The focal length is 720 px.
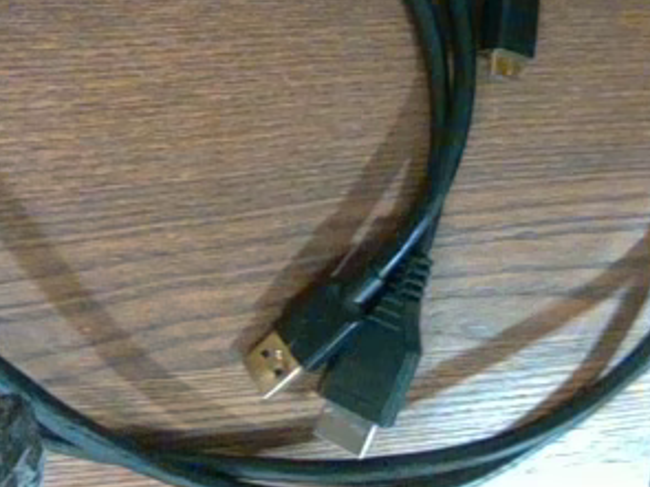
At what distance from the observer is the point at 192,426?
18.9 cm

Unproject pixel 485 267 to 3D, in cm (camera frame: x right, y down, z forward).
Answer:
(4.4, 0.6, 19.3)

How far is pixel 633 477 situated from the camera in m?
0.216

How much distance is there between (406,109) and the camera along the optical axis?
0.180m

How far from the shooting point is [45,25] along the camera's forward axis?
0.162 meters

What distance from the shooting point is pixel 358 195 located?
0.600ft

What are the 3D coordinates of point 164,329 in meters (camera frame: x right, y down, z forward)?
(-0.039, 0.021, 0.182)

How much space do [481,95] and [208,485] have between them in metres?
0.121

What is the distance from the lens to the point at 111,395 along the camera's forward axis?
7.22 inches

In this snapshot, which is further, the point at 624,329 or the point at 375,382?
the point at 624,329

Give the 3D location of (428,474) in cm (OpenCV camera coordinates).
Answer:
(2.9, 6.4, 20.2)

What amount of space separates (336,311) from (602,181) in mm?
83

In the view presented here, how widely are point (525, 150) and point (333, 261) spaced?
5.9cm

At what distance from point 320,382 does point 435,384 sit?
0.111ft

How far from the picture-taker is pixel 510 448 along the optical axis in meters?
0.199

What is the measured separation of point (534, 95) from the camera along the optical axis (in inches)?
7.31

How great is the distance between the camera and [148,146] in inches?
6.77

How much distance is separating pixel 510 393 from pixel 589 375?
0.025 meters

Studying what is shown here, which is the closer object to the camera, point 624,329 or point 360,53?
point 360,53
